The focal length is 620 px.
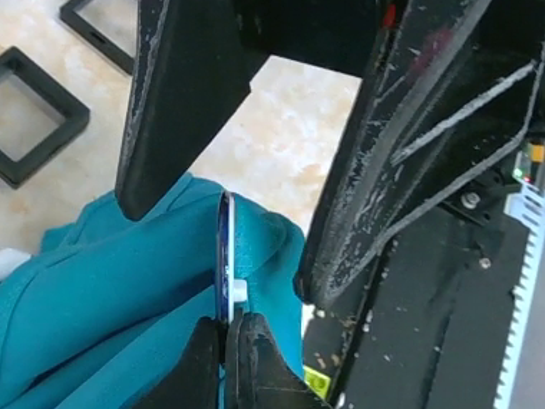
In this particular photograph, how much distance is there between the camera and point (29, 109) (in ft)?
1.364

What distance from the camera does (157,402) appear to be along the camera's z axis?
90 millimetres

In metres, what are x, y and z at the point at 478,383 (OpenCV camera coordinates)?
(0.152, 0.133, 0.459)

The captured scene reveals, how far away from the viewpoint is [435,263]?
0.491m

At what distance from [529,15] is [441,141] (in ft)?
0.116

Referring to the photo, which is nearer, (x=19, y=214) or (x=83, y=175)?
(x=19, y=214)

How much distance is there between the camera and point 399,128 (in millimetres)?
136

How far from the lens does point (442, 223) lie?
510 mm

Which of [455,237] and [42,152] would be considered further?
[455,237]

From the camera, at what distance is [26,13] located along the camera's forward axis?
1.457 feet

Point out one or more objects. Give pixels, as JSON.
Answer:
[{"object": "brooch", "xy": [224, 248]}]

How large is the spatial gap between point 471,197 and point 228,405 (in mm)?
459

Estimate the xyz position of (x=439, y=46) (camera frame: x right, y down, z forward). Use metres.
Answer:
(0.033, -0.031, 0.128)

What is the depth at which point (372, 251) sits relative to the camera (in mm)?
155

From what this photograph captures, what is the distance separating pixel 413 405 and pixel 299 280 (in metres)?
0.333

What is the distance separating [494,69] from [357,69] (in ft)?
0.160

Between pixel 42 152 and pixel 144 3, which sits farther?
pixel 42 152

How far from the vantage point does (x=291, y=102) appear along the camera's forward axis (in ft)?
1.655
